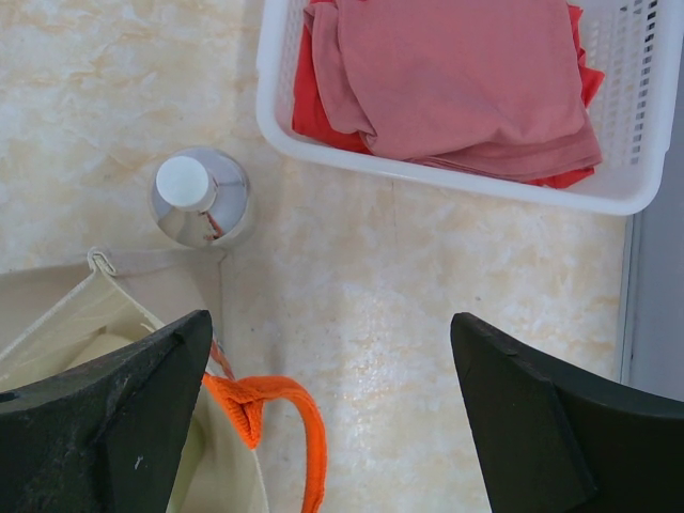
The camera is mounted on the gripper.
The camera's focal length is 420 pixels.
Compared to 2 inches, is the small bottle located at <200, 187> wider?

Yes

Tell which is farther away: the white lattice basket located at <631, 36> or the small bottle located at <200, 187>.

The white lattice basket

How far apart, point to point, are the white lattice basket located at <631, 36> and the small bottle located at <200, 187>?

42.1 centimeters

